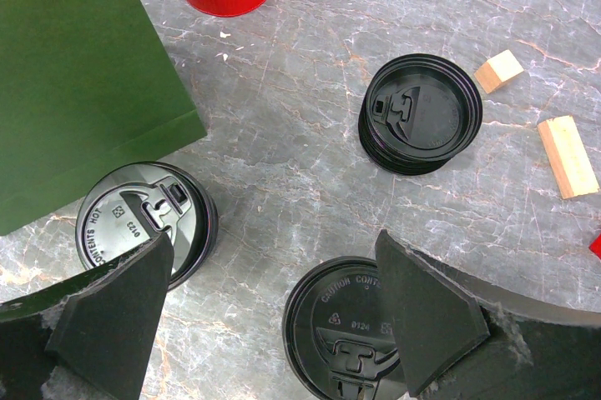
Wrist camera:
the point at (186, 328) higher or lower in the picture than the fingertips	lower
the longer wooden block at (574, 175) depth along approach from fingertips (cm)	13.9
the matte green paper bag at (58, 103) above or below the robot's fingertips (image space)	above
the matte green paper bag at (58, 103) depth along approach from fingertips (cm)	8.3
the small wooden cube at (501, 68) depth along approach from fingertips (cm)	22.3
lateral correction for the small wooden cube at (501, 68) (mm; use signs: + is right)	+209
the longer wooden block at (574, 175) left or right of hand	right
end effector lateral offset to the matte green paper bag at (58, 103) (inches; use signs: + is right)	-4.6
